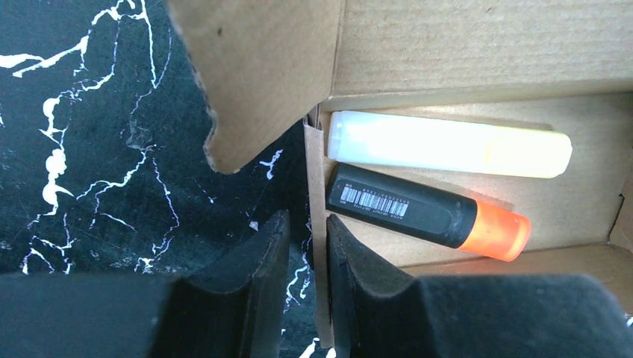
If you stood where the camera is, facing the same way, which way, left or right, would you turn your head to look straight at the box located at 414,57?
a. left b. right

b

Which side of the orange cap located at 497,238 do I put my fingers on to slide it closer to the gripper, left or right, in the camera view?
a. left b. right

b

